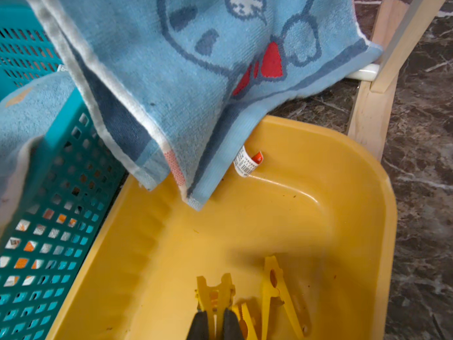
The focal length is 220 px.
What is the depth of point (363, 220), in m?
0.134
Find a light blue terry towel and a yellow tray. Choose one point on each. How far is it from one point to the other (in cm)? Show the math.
Light blue terry towel: pixel (181, 68), depth ≈ 12.2 cm
Yellow tray: pixel (311, 210), depth ≈ 18.2 cm
Offset in the image plane ≈ 12.6 cm
Depth offset = 18.2 − 12.2 = 6.0 cm
Distance = √(offset in the image plane² + depth offset²) = √(12.6² + 6.0²) = 14.0 cm
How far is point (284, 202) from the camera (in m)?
0.188
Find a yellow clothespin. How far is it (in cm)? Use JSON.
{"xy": [274, 287], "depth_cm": 16.0}
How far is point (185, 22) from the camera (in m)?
0.131
